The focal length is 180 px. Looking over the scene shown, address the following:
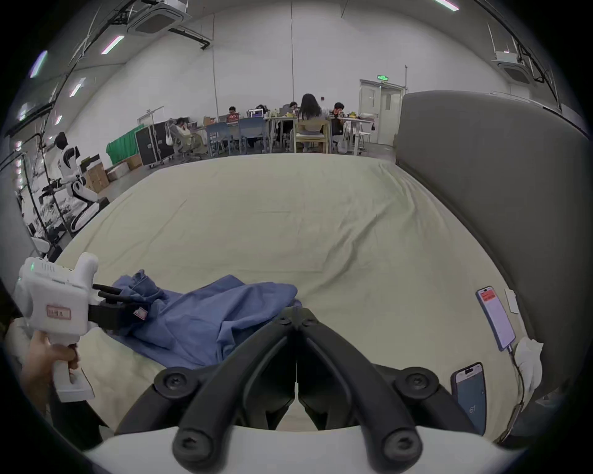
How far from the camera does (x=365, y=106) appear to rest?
4378 mm

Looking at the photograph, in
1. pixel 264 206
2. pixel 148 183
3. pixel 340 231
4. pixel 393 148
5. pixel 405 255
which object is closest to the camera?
pixel 405 255

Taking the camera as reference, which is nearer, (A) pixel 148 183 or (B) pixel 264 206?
(B) pixel 264 206

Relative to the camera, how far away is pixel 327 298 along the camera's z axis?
29.0cm

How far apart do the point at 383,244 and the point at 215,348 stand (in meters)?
0.396

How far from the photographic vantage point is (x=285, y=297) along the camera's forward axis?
19.6 centimetres

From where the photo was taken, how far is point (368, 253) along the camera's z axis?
0.370 meters

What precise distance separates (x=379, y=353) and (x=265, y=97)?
246.41 inches

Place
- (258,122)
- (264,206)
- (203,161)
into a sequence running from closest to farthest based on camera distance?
(264,206), (203,161), (258,122)

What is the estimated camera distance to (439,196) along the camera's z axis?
1.970 feet

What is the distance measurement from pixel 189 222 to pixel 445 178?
0.998 m

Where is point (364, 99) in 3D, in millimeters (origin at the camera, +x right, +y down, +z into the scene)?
(2185, -4423, 4229)

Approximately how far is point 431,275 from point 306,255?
0.286m

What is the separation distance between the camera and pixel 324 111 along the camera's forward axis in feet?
7.155

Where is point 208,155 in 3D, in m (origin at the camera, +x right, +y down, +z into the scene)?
(-2.168, -1.995, 3.671)

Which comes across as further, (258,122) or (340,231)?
(258,122)

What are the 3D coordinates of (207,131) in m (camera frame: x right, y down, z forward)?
(-1.763, -2.088, 2.790)

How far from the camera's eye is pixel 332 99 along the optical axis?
14.081 feet

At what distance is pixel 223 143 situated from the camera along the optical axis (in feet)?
12.711

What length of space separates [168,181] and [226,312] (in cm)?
107.0

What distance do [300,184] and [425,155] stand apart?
2.215 ft

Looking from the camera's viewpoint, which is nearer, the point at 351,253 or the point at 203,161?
the point at 351,253

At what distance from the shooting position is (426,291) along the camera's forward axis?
0.920ft
